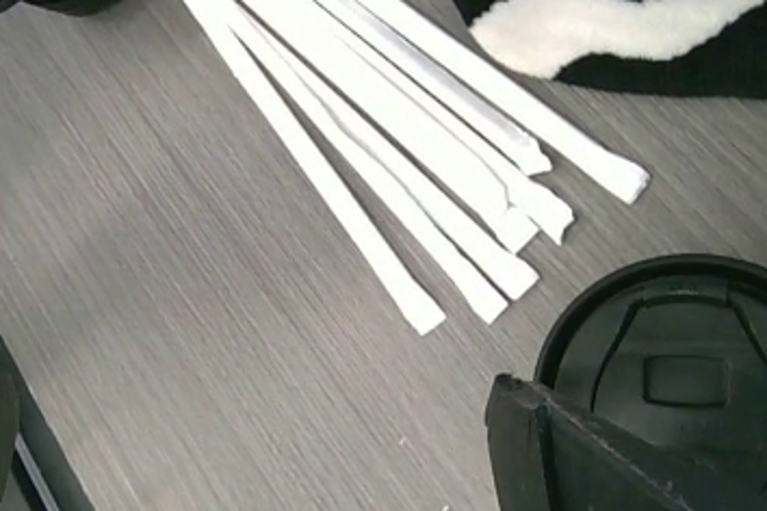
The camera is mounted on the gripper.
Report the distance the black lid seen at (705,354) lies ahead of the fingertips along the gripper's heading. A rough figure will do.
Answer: 5 centimetres
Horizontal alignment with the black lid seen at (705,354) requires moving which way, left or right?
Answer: right
